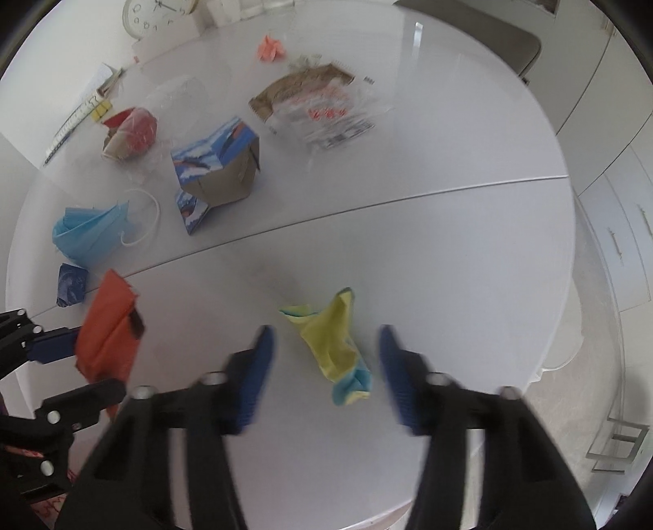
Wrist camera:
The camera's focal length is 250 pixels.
- the spot at pixel (292, 434)-the spot at pixel (485, 114) closer to camera: spot at pixel (292, 434)
- the spot at pixel (352, 159) depth value (meters): 0.178
- camera depth of the spot at pixel (246, 179) (meters): 0.159
- the spot at pixel (489, 280)/the spot at pixel (127, 360) closer to camera: spot at pixel (127, 360)
- the spot at pixel (529, 324) distance from viewpoint (meters): 0.130
